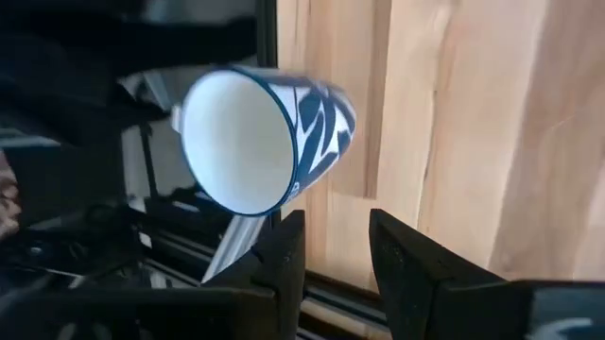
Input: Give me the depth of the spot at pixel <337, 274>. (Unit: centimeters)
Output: About 28.9 cm from the camera.
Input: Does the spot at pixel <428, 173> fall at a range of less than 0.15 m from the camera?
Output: No.
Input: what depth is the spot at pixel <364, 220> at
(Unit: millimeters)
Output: Around 260 mm.
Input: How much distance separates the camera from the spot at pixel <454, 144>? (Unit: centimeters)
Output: About 21.0 cm.
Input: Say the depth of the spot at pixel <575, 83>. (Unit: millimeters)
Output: About 171 mm.
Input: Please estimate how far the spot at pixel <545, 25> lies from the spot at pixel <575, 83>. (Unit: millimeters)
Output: The distance is about 37 mm.
